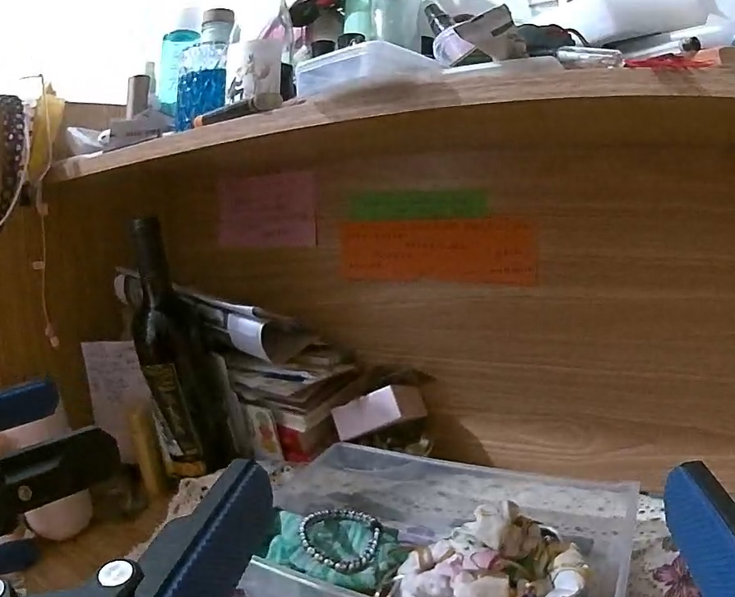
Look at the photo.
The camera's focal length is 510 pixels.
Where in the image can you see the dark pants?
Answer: No dark pants in view, so I can't say.
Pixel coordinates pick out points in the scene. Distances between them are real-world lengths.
Work out how far the spot at (562, 566) is from the spot at (390, 303). No need to be exact.
Answer: 33 centimeters
If I'm looking through this camera, how far away is the floral scrunchie? No need to be exact.
Answer: 23 centimeters
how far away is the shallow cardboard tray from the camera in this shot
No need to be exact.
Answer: I don't see the shallow cardboard tray anywhere in the frame.
